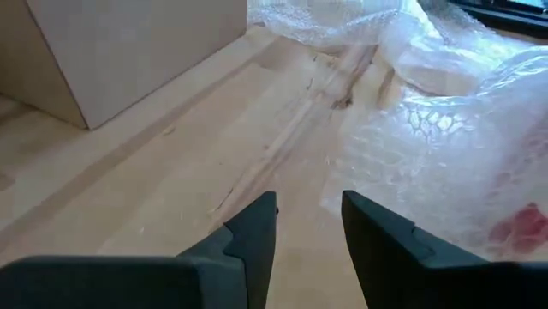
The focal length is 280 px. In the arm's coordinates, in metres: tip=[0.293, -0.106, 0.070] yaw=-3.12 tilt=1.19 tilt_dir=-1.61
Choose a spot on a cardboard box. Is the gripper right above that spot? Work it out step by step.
Cardboard box: at (92, 51)
Where the gripper would land: (277, 284)
Gap right in the image ≈ -0.148 m
Gap up in the image ≈ 0.135 m
Image right, in the arm's axes = (cos(yaw), sin(yaw)) = (cos(-3.12), sin(-3.12)) = (-1.000, -0.022)
Image up, in the arm's axes = (-sin(yaw), cos(yaw)) = (0.022, -1.000)
Move = gap right * image right + gap up * image up = -0.148 * (-1.000, -0.022) + 0.135 * (0.022, -1.000) = (0.151, -0.132) m
Target = tip + move = (0.293, -0.106) + (0.151, -0.132) = (0.444, -0.238) m
Length of the move = sqrt(0.151^2 + (-0.132)^2) = 0.201 m
Lined up (within 0.02 m)? 0.201 >= 0.02, so no
